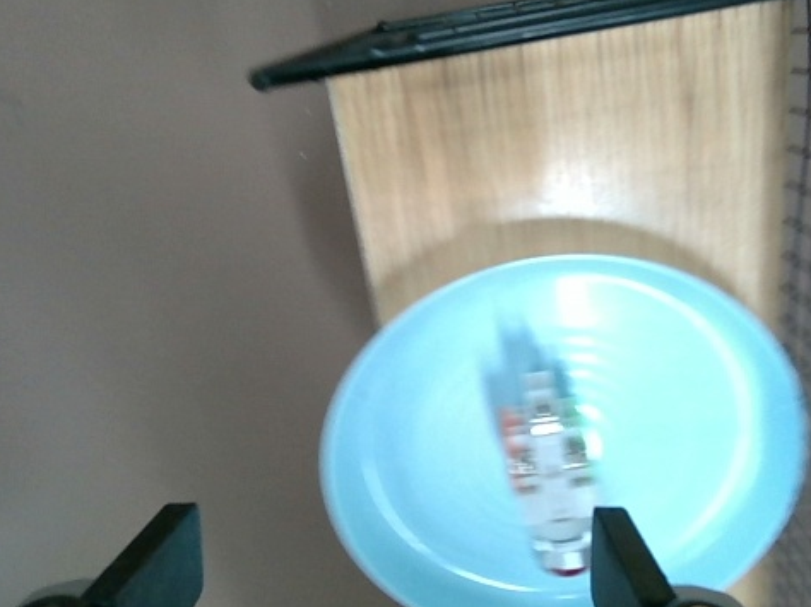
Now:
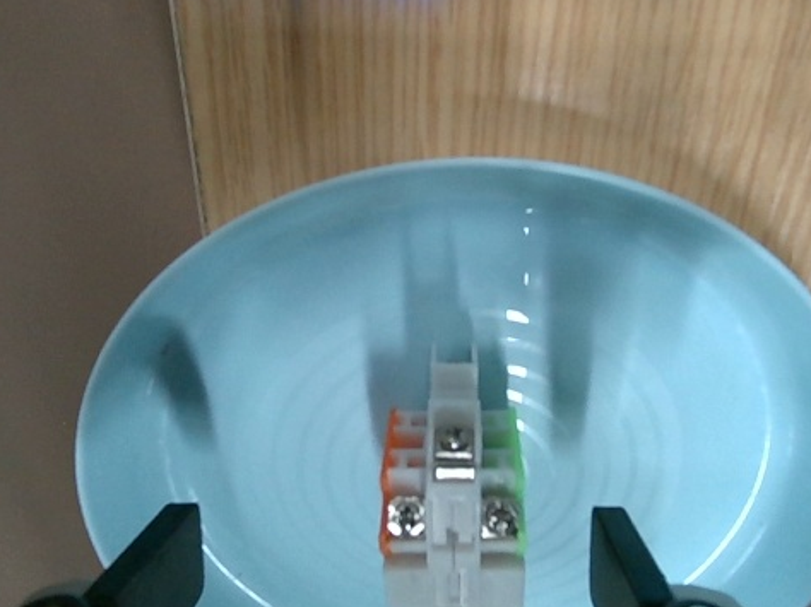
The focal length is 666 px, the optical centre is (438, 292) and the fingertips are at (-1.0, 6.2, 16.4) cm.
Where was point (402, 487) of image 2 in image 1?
[515, 447]
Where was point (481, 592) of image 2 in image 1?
[574, 503]
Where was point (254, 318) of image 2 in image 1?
[414, 368]
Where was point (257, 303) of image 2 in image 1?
[416, 358]
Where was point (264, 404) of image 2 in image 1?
[423, 419]
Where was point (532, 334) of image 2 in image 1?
[580, 350]
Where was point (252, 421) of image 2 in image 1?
[417, 432]
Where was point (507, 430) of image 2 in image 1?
[573, 407]
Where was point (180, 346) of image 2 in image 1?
[373, 393]
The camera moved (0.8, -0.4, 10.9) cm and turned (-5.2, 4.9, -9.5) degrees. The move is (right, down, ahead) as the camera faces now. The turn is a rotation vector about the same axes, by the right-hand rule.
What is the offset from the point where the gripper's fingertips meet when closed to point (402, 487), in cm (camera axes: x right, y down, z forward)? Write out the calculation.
Match in image 1: (515, 447)
Lens distortion: small
Corrected for the turn = (515, 447) rotated by (5.2, -4.9, 9.5) degrees = (436, 390)
Parallax in y = 390 - 487 = -97 px
Pixels from centre = 390 - 292 = 98 px
Depth = (focal length × move down - pixels from centre × move ahead) / parallax = (666 × (-0.4) - 98 × 10.9) / (-97) = (-266.4 - 1068.2) / (-97) = -1334.6 / (-97) = 13.8 cm
Right of the camera = (x - centre x) × depth / focal length = (402 - 438) × 13.8 / 666 = -0.7 cm
Down from the camera = (y - centre y) × depth / focal length = (487 - 292) × 13.8 / 666 = 4.0 cm
Offset = (right, down, depth) - fingertips = (-0.7, 4.0, 13.8) - (-1.0, 6.2, 16.4) = (0.3, -2.2, -2.6) cm
Is that point where the fingertips would close? no
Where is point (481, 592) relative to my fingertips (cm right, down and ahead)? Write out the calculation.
Match in image 1: (574, 503)
Lens distortion: small
Corrected for the turn = (574, 503) rotated by (5.2, -4.9, 9.5) degrees = (483, 450)
Parallax in y = 450 - 592 = -142 px
Pixels from centre = 450 - 292 = 158 px
Depth = (focal length × move down - pixels from centre × move ahead) / parallax = (666 × (-0.4) - 158 × 10.9) / (-142) = (-266.4 - 1722.2) / (-142) = -1988.6 / (-142) = 14.0 cm
Right of the camera = (x - centre x) × depth / focal length = (481 - 438) × 14.0 / 666 = 0.9 cm
Down from the camera = (y - centre y) × depth / focal length = (592 - 292) × 14.0 / 666 = 6.3 cm
Offset = (right, down, depth) - fingertips = (0.9, 6.3, 14.0) - (-1.0, 6.2, 16.4) = (1.9, 0.1, -2.4) cm
Is that point where the fingertips would close? yes
